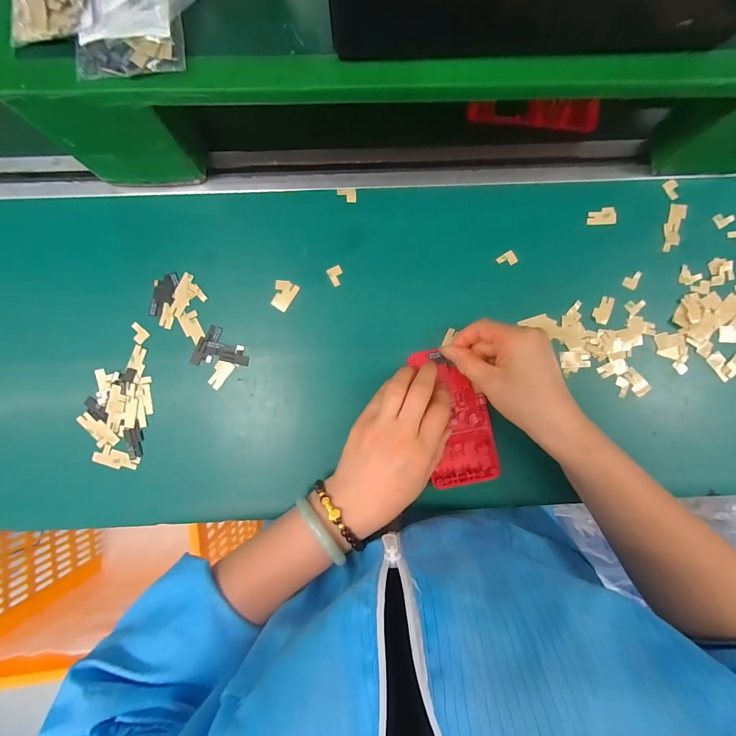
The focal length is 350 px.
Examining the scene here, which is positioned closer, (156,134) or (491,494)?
(156,134)

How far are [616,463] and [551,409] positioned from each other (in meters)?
0.061

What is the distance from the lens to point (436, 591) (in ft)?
0.650

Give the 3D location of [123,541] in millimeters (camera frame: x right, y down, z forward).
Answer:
(-708, 505, 1005)

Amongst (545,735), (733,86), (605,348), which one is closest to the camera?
(545,735)

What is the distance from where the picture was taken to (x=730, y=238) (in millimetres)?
334

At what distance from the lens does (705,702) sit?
15.9cm

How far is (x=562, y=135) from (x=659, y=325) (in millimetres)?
206

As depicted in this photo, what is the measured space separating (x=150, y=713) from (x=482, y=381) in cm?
32.7

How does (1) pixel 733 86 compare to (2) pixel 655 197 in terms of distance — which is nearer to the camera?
(1) pixel 733 86

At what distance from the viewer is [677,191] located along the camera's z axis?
0.332m

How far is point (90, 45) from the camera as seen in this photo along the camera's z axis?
0.210m

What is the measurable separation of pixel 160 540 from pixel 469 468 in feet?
3.862

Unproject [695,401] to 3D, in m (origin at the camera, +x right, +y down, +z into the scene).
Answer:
(0.309, 0.032, 0.327)

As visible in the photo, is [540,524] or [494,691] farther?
[540,524]

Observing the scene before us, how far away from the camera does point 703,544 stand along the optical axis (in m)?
0.241

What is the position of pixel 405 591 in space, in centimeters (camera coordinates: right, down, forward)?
(2.1, 12.7, 19.6)

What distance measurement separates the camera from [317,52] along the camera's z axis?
0.731ft

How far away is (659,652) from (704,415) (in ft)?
0.803

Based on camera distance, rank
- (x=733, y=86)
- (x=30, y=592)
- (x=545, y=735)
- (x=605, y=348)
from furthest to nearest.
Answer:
1. (x=30, y=592)
2. (x=605, y=348)
3. (x=733, y=86)
4. (x=545, y=735)

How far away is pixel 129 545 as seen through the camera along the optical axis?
101.6cm

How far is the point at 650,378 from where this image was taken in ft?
1.064

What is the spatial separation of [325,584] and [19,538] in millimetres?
891
